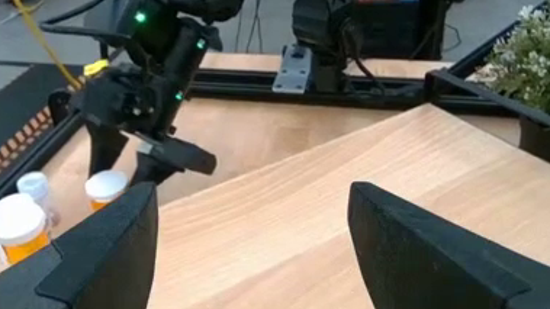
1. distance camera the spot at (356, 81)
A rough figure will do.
767 mm
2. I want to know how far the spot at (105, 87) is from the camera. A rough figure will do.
434 mm
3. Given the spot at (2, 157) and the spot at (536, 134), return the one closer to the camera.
the spot at (536, 134)
